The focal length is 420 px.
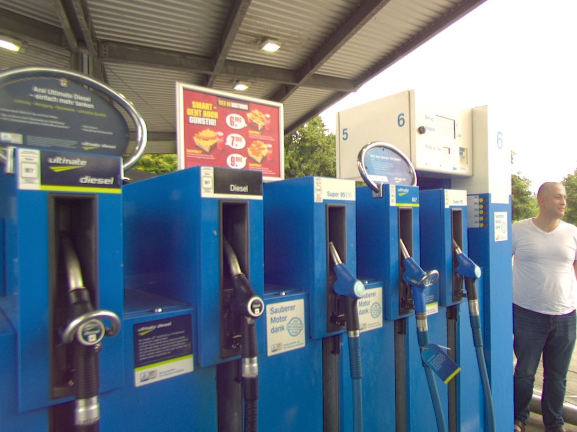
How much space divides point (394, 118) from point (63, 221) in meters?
1.48

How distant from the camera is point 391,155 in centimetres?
178

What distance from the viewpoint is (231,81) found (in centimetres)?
154

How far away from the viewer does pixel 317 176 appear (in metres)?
1.57

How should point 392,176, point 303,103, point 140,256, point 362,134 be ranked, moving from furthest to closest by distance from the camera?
point 140,256 > point 362,134 > point 392,176 > point 303,103

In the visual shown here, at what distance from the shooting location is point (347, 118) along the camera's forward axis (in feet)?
7.13

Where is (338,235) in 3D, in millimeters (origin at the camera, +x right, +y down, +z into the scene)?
(223, 81, 1839)

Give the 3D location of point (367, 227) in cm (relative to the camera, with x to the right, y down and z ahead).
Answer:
(32, 4, 169)

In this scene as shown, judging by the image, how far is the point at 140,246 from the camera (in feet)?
7.32

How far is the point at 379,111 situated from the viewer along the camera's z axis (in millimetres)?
1998

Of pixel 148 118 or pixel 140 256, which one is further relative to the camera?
pixel 140 256

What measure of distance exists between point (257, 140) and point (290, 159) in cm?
15

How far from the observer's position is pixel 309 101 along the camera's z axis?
1.54m

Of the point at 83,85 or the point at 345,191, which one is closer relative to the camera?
the point at 83,85

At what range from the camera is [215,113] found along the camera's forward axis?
1375mm

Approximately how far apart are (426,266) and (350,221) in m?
14.9

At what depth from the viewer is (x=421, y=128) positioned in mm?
1923

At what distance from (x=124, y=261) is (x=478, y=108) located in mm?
2071

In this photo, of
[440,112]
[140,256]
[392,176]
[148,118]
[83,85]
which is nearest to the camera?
[83,85]

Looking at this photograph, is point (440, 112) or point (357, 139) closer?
point (440, 112)

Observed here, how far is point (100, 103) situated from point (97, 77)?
0.21ft

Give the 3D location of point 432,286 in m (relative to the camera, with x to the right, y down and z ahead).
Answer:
(3.71, 1.75, 10.62)

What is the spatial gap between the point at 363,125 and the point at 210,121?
864mm
